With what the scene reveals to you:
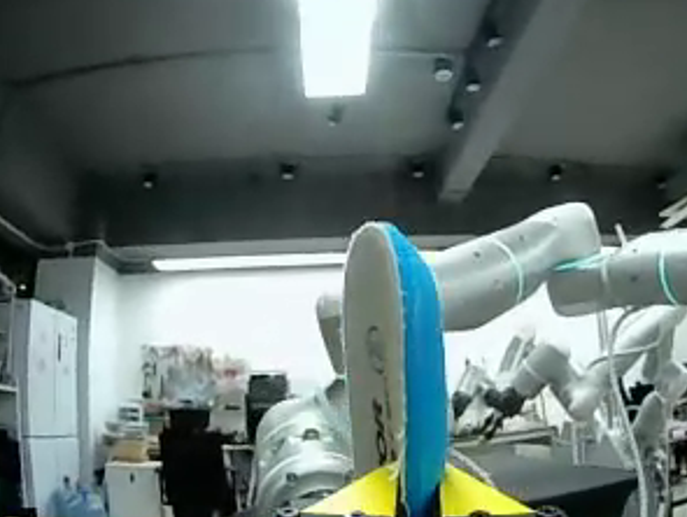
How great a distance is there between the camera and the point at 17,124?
11.185ft

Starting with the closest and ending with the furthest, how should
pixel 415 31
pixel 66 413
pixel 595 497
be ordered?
1. pixel 595 497
2. pixel 415 31
3. pixel 66 413

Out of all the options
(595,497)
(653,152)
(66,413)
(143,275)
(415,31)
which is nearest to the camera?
(595,497)

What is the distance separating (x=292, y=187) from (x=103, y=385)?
2.722 metres

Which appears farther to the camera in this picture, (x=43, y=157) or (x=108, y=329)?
(x=108, y=329)

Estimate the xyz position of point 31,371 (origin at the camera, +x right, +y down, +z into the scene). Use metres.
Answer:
(-2.568, 0.845, 3.338)

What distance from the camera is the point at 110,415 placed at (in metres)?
4.367

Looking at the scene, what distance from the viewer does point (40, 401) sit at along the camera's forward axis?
3.391m

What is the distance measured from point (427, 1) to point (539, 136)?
77.61 inches

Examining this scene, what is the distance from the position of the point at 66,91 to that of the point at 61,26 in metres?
0.730

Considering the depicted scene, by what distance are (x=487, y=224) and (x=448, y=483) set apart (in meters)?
4.708

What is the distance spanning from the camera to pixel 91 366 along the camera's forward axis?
4.207 metres

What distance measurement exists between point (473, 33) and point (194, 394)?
4.096 metres

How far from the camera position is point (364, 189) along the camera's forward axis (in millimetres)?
4765

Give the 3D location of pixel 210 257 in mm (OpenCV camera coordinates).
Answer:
(-1341, -23, 4848)

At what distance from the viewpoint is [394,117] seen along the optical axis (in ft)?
12.855

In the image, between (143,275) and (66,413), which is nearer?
(66,413)

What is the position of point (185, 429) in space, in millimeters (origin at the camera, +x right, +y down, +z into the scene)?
(-1175, 1200, 3280)

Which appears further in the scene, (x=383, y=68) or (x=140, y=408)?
(x=140, y=408)

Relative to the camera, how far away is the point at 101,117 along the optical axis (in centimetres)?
366.9

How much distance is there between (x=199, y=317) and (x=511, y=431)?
3.244 m

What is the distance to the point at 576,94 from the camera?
11.551ft

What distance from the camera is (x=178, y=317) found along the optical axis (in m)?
4.973
